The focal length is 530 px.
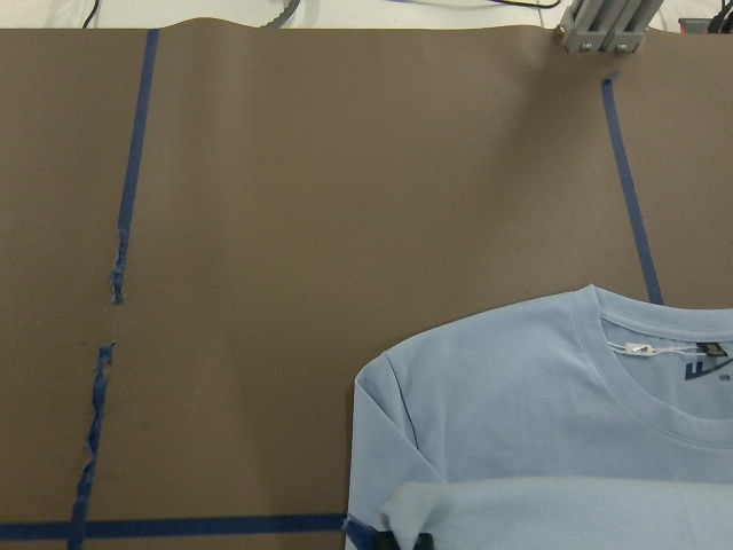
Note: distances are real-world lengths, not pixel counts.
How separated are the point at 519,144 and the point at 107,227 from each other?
1.093ft

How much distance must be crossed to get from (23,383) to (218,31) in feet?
1.070

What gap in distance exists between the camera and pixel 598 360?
14.82 inches

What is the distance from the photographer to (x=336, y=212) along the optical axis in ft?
1.357

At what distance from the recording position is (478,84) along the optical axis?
18.25 inches

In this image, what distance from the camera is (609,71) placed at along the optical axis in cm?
47.4

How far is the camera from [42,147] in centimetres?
42.5

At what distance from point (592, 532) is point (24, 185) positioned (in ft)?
1.505

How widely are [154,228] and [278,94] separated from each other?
0.154 meters

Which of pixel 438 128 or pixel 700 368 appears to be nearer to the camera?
pixel 700 368

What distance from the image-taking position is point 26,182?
41.3 cm

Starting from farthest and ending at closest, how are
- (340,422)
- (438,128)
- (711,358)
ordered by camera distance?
(438,128) → (711,358) → (340,422)

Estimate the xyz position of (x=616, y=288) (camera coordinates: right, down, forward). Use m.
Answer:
(0.187, 0.007, 0.399)

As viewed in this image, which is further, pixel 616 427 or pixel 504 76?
pixel 504 76

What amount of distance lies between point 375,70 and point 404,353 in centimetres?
25.2

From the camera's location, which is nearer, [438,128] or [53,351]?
[53,351]

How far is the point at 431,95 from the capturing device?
457 mm

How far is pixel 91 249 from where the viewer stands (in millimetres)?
395

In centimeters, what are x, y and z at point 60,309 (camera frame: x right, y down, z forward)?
(-21.8, 2.3, 37.7)

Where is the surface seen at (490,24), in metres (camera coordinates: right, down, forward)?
(0.146, -0.300, 0.629)

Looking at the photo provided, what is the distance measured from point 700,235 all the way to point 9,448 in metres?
0.519

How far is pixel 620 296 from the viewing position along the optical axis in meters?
0.395

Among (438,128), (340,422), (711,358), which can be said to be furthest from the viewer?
(438,128)
